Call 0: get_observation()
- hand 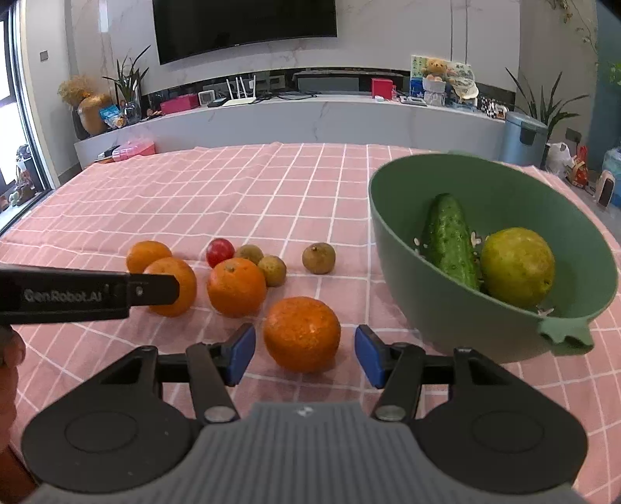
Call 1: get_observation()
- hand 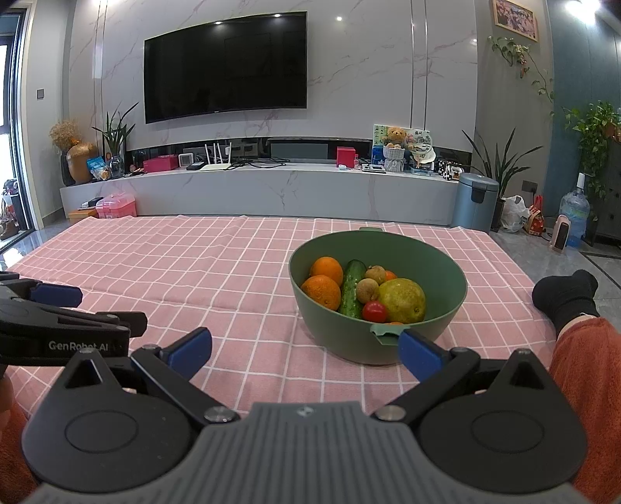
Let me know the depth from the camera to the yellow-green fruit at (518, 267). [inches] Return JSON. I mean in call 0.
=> {"value_in": 6.4}
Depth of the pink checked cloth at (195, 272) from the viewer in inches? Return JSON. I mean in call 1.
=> {"value_in": 17.6}
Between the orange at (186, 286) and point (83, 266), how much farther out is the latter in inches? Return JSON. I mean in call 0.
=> {"value_in": 2.5}
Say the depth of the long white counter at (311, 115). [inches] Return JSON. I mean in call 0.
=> {"value_in": 59.1}
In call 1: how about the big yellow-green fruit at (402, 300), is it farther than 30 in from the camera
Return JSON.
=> {"value": false}
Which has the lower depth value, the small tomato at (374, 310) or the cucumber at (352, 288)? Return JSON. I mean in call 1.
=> {"value": "small tomato"}
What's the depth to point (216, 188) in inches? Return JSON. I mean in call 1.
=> {"value_in": 71.2}
